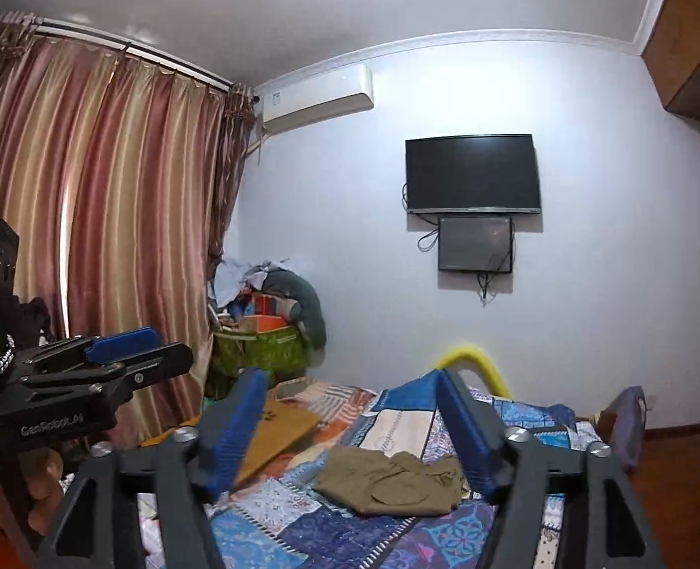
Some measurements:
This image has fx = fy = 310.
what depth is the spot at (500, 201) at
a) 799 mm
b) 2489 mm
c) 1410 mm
c
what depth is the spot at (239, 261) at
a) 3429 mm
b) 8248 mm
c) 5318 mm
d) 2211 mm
d
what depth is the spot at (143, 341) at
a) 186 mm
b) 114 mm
a
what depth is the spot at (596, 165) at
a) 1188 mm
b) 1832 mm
a
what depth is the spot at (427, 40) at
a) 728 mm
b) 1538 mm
b
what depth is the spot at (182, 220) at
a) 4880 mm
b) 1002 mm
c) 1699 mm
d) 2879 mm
c
